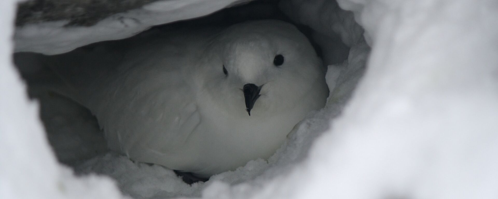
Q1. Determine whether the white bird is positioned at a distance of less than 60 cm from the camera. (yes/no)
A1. yes

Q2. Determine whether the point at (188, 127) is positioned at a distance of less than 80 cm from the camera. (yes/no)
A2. yes

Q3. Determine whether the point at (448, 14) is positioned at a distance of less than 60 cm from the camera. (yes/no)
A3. yes

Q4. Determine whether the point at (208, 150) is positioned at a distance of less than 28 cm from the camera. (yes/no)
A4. no

